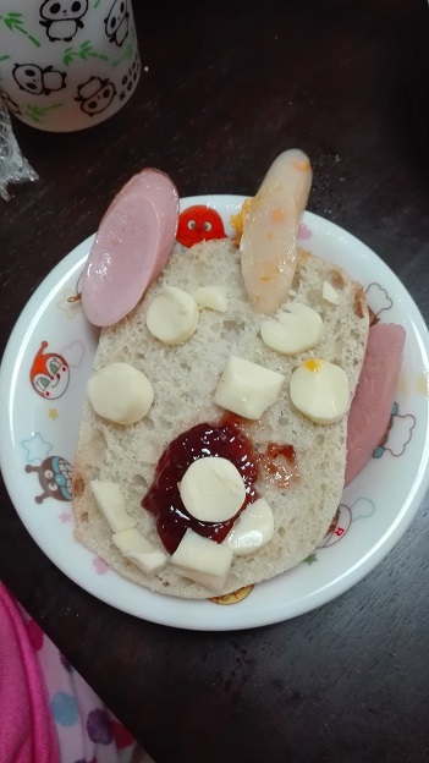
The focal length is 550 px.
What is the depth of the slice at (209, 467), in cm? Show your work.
Edges: (218, 239), (216, 596)
True span ≈ 14.2 cm
Apparent span = √((218 − 216)² + (596 − 239)²) = 357 px
Depth = focal length × true span ÷ apparent span = 550 × 14.2 ÷ 357 = 21.9 cm
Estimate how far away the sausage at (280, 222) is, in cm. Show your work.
Edges: (290, 149), (260, 312)
True span ≈ 6.8 cm
Apparent span = √((290 − 260)² + (312 − 149)²) = 166 px
Depth = focal length × true span ÷ apparent span = 550 × 6.8 ÷ 166 = 22.5 cm
